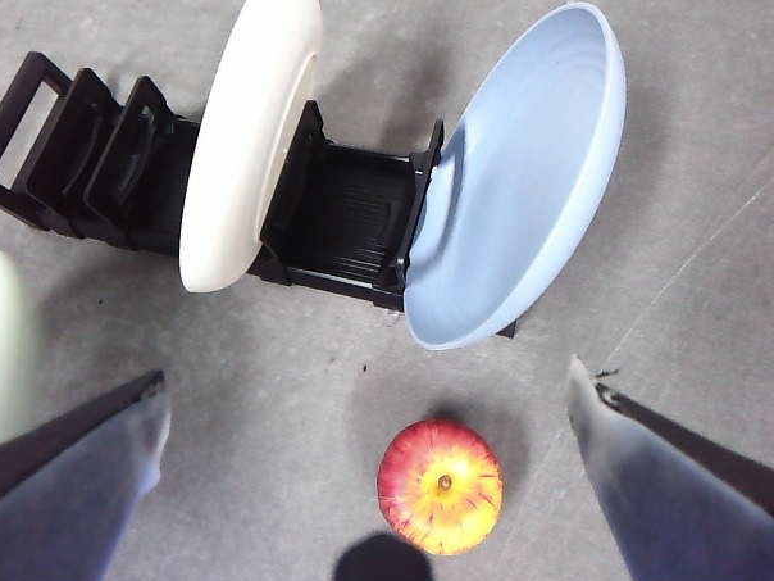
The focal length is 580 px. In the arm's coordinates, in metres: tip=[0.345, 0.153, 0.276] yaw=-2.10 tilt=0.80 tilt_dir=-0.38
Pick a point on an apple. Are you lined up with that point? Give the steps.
Apple: pixel (440, 484)
Spot straight below the gripper: (425, 470)
Error right in the image ~ 0.009 m
Error up in the image ~ -0.007 m
Image right, in the arm's axes = (cos(yaw), sin(yaw)) = (cos(-2.10), sin(-2.10)) = (-0.505, -0.863)
Image up, in the arm's axes = (-sin(yaw), cos(yaw)) = (0.863, -0.505)
Move = error right * image right + error up * image up = 0.009 * (-0.505, -0.863) + (-0.007) * (0.863, -0.505) = (-0.011, -0.004) m
New position = tip + move = (0.345, 0.153) + (-0.011, -0.004) = (0.334, 0.149) m
Distance to move = sqrt((-0.011)**2 + (-0.004)**2) = 0.012 m
Lined up (within 0.02 m)? 0.012 < 0.02, so yes
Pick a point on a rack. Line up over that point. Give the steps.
Rack: pixel (338, 221)
Spot straight below the gripper: (425, 470)
Error right in the image ~ -0.063 m
Error up in the image ~ 0.182 m
Image right, in the arm's axes = (cos(yaw), sin(yaw)) = (cos(-2.10), sin(-2.10)) = (-0.505, -0.863)
Image up, in the arm's axes = (-sin(yaw), cos(yaw)) = (0.863, -0.505)
Move = error right * image right + error up * image up = -0.063 * (-0.505, -0.863) + 0.182 * (0.863, -0.505) = (0.189, -0.038) m
New position = tip + move = (0.345, 0.153) + (0.189, -0.038) = (0.534, 0.115) m
Distance to move = sqrt(0.189**2 + (-0.038)**2) = 0.193 m
Already lined up (within 0.02 m)? 0.193 >= 0.02, so no
